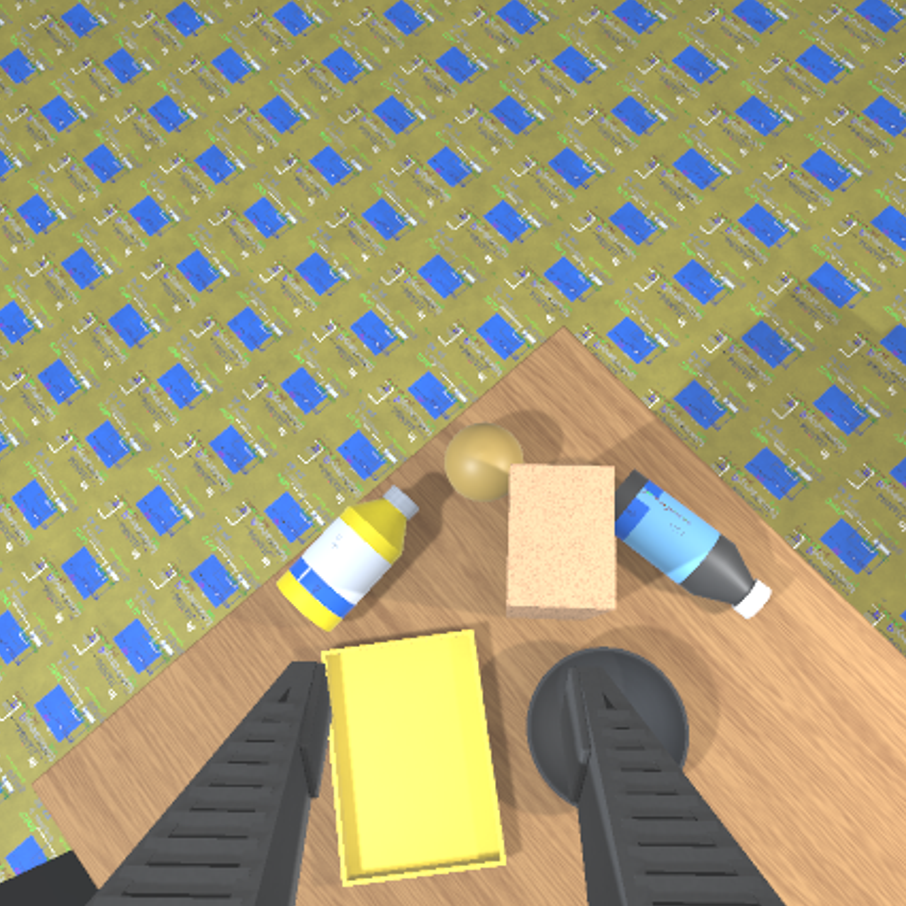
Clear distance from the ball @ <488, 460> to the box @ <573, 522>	1 centimeter
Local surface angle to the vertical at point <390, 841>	90°
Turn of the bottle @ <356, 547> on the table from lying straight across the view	47°
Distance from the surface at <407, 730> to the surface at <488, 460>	23 centimeters
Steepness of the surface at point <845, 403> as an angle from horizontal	0°
